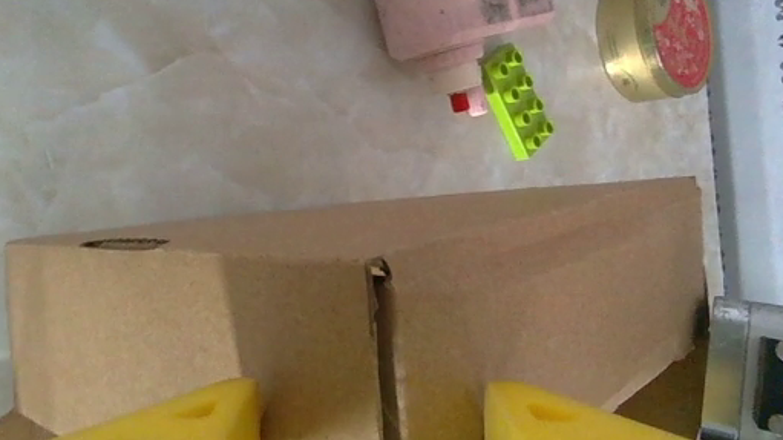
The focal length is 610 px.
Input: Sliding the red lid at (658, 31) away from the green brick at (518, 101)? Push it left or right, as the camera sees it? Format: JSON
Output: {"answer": "right"}
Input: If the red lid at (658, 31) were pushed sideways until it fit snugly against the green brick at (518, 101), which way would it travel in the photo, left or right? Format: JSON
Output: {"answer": "left"}
